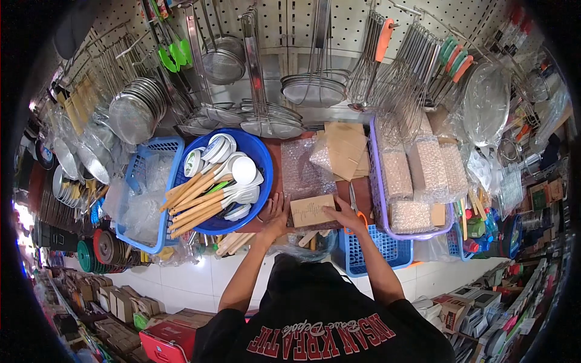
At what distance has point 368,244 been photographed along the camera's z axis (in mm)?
460

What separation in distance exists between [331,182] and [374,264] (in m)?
0.31

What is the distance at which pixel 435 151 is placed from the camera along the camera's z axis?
0.42m

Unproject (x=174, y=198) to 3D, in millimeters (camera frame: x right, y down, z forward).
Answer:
(-367, 47, 462)

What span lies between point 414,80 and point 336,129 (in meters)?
0.36

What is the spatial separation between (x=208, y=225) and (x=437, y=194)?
2.157ft

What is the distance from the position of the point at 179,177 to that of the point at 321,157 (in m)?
0.50

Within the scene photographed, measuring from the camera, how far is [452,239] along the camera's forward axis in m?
0.75

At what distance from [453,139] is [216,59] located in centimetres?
65.6

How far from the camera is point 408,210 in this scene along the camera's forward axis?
46.3 centimetres

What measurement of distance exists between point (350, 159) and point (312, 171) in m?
0.14

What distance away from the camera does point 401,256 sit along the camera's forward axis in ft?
3.02

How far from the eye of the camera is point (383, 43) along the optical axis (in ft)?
0.81

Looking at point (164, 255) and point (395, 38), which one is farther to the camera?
point (164, 255)

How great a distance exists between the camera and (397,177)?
48.6cm

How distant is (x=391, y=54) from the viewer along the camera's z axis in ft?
1.20

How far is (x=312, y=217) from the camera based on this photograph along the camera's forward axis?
0.55 meters

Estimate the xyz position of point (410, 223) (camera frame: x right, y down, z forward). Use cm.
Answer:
(32.3, 11.6, 45.4)

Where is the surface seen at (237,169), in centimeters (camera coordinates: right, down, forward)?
(-19.5, -4.4, 57.9)
